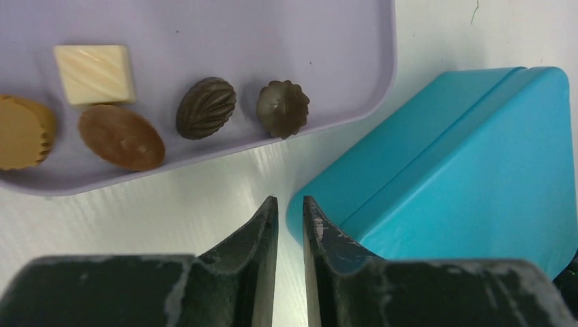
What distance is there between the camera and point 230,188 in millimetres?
173

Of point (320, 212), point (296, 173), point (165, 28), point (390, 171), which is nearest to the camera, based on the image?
point (320, 212)

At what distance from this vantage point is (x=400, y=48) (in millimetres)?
201

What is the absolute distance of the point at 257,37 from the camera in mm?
158

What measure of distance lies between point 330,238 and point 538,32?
0.30 metres

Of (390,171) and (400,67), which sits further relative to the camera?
(400,67)

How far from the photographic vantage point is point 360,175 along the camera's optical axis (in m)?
0.17

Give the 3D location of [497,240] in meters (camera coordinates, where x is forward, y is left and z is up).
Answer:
(0.188, -0.132, -0.049)

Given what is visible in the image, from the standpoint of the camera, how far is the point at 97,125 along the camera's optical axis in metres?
0.12

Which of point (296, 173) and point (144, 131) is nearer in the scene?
point (144, 131)

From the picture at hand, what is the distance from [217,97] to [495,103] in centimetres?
15.1

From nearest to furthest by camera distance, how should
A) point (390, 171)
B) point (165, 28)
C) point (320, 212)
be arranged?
point (320, 212) → point (165, 28) → point (390, 171)

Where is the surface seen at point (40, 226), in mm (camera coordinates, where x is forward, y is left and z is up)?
(138, 120, -29)

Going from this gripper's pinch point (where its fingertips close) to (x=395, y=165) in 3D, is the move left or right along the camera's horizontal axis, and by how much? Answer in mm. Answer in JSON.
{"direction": "right", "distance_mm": 59}

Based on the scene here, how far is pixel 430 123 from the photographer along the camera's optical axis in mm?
177

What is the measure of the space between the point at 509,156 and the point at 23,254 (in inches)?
10.19

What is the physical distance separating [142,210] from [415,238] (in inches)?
5.70

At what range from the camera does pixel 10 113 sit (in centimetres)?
11.0

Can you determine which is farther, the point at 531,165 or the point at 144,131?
the point at 531,165

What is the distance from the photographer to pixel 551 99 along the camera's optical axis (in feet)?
0.56

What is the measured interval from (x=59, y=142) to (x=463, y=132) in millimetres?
199

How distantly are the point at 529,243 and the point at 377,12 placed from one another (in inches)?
7.50

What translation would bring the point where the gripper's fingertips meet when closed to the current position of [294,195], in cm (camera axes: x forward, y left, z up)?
(4.3, -0.3, -0.2)

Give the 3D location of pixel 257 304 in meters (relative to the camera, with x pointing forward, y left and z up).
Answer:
(0.060, 0.007, -0.029)

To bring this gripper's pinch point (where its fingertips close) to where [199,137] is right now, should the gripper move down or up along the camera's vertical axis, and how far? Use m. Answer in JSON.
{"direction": "up", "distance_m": 0.032}

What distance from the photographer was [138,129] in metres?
0.13

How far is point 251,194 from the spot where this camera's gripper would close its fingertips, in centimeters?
3.9
